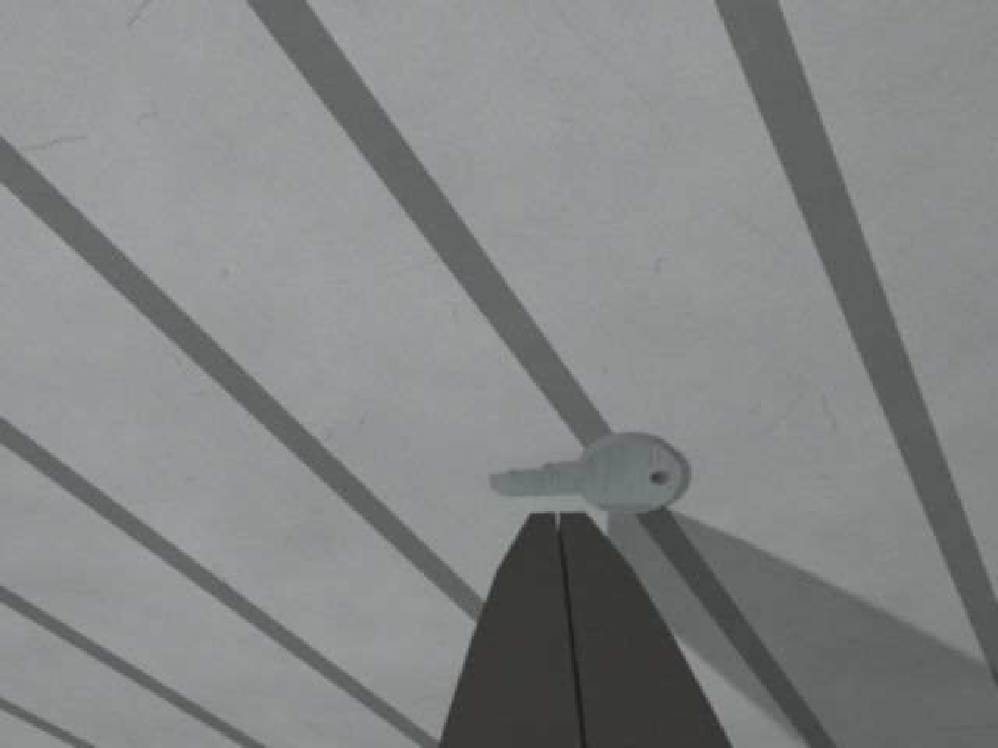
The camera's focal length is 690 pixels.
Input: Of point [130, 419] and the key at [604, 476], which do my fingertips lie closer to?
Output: The key at [604, 476].
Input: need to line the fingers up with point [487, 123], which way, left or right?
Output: It's left for point [487, 123].
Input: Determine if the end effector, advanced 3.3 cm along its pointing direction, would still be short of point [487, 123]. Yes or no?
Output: No
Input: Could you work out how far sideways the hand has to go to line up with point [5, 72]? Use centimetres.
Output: Roughly 8.4 cm left.
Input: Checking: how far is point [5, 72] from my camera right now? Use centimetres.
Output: 10.3 cm or so.
